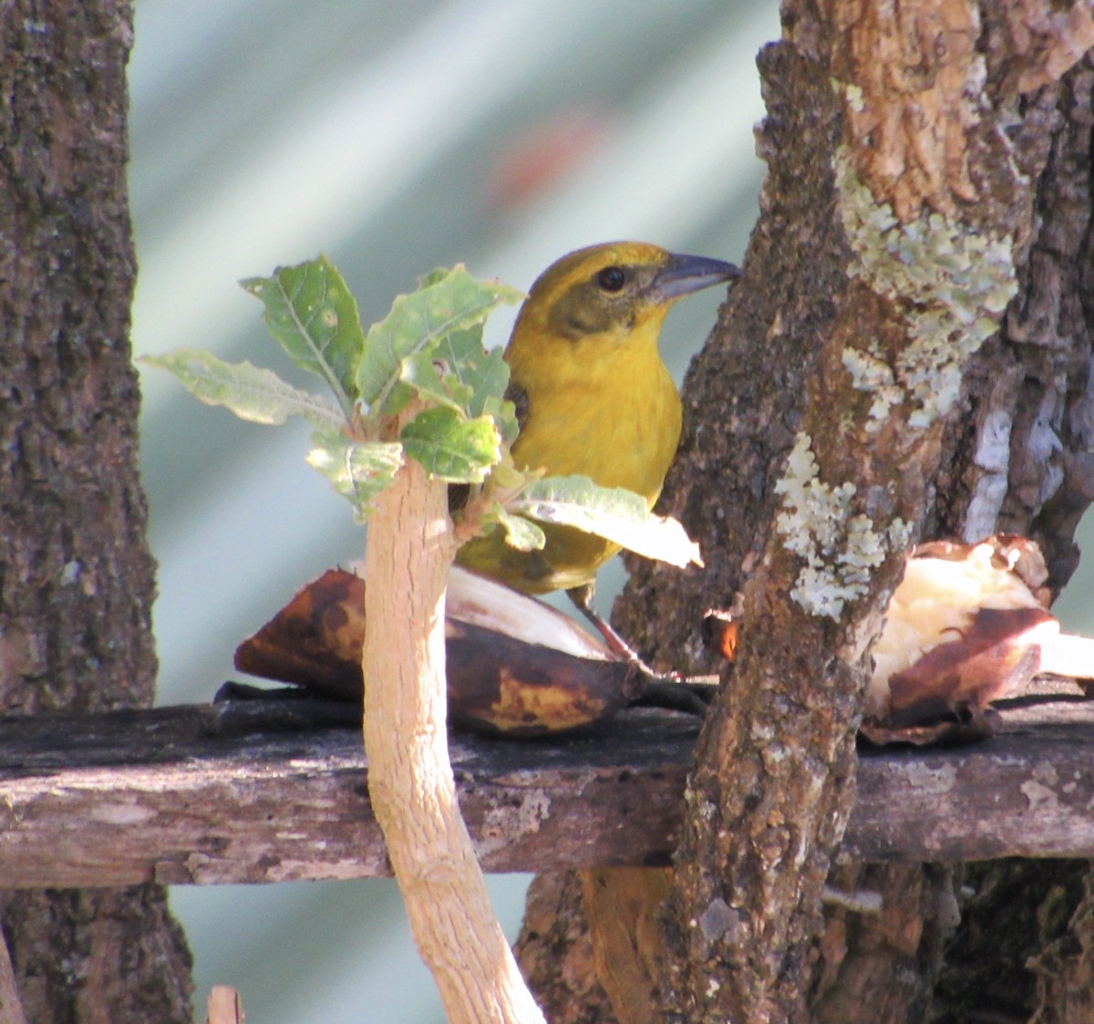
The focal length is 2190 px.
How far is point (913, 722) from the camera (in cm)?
54.2
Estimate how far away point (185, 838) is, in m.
0.50
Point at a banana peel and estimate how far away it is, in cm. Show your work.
Pixel: (481, 658)
Edges: (262, 629), (645, 685)
Size in the image = sqrt((645 - 262)^2 + (685 - 629)^2) = 387 px
Actual size ≈ 9.6 cm
Distance from the camera = focal length * actual size / size in the image = 2190 * 9.6 / 387 = 54.3 cm
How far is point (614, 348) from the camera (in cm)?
78.8
